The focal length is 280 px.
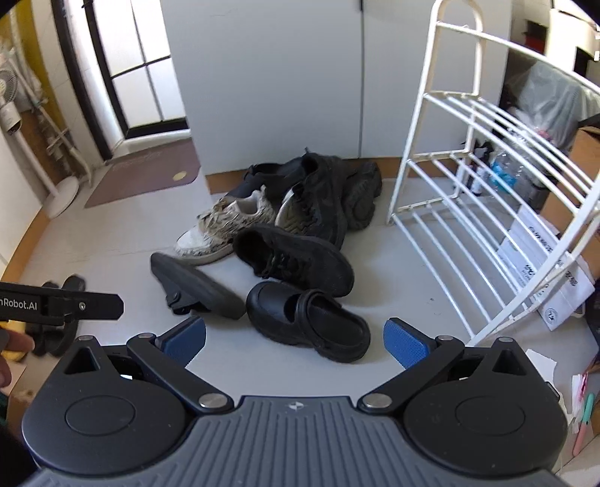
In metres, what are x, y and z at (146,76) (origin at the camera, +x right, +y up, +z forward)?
(-0.736, 0.875, 1.008)

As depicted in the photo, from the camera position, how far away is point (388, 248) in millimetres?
698

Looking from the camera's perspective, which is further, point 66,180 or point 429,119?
point 66,180

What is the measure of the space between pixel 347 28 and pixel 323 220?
0.494m

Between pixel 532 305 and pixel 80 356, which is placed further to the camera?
pixel 532 305

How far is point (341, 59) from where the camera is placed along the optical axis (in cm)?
57.4

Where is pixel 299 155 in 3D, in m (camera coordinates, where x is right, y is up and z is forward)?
(0.008, 0.301, 0.801)

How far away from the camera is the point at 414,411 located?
0.169ft

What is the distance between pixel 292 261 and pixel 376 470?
53.3cm

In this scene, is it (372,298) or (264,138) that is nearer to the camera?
(372,298)

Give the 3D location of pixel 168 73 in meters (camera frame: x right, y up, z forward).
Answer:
(-0.603, 0.853, 1.003)

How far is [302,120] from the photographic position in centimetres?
71.0

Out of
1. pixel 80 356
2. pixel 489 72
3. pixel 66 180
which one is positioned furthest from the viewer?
pixel 66 180

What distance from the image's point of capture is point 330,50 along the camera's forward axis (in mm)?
554

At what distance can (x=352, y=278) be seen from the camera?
1.857 feet

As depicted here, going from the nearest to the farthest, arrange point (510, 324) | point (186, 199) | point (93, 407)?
1. point (93, 407)
2. point (510, 324)
3. point (186, 199)

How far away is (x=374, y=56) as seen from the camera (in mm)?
565

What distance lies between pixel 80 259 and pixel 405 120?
3.847ft

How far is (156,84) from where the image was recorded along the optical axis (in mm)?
1045

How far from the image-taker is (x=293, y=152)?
31.16 inches

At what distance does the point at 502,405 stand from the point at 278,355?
0.533 m

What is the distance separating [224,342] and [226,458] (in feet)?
1.867

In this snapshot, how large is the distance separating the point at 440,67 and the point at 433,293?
2.023 ft
